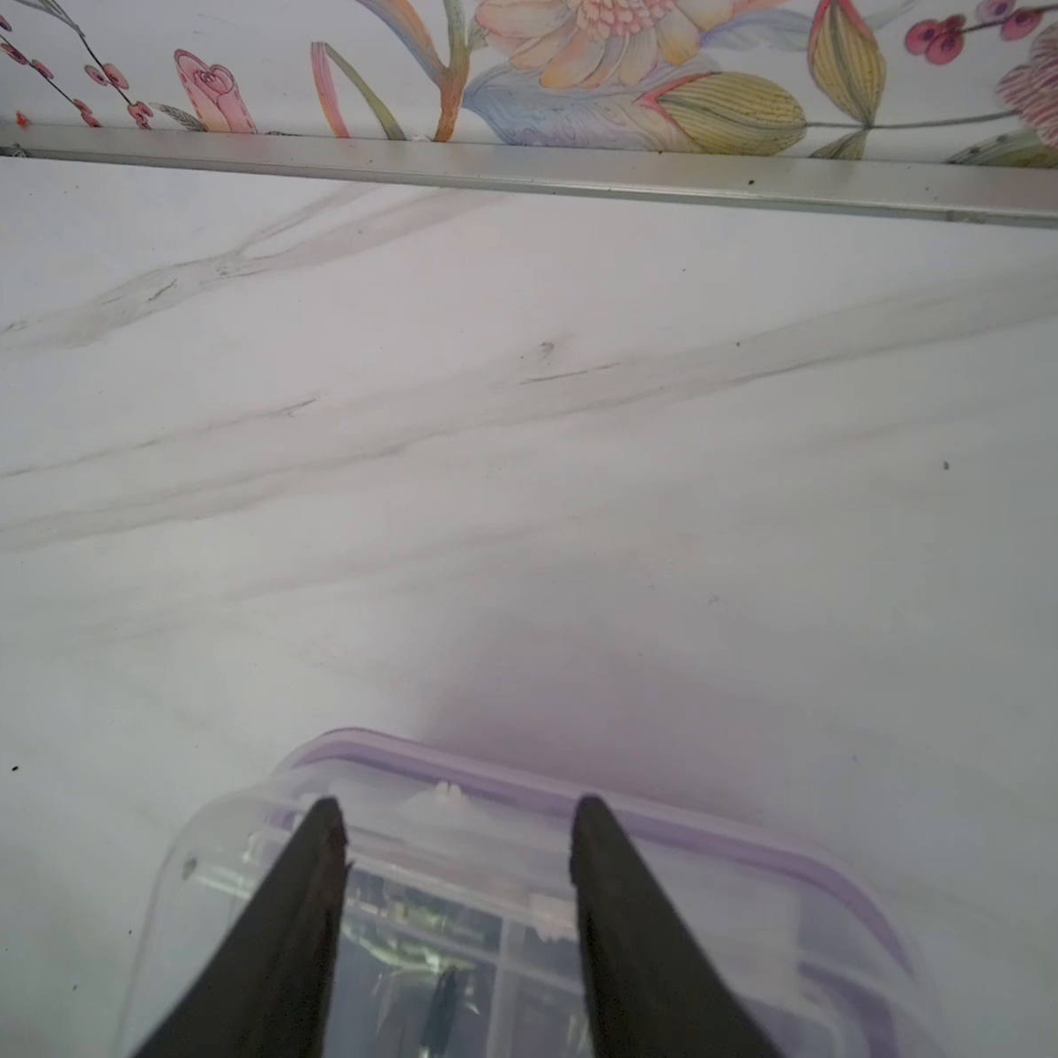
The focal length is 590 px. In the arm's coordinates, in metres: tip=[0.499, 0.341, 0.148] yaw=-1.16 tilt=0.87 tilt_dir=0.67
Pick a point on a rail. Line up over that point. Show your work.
Rail: at (636, 179)
Spot straight below the gripper: (552, 783)
Error right in the picture ≈ 0.059 m
Error up in the picture ≈ 0.255 m
Picture right, in the arm's axes = (cos(yaw), sin(yaw)) = (cos(-1.16), sin(-1.16)) = (0.399, -0.917)
Picture up, in the arm's axes = (-sin(yaw), cos(yaw)) = (0.917, 0.399)
Move = error right × picture right + error up × picture up = 0.059 × (0.399, -0.917) + 0.255 × (0.917, 0.399) = (0.257, 0.048) m
New position = tip + move = (0.499, 0.341) + (0.257, 0.048) = (0.756, 0.389) m
Distance to move = √(0.257² + 0.048²) = 0.261 m
Lined up already (within 0.02 m)? 0.261 ≥ 0.02, so no
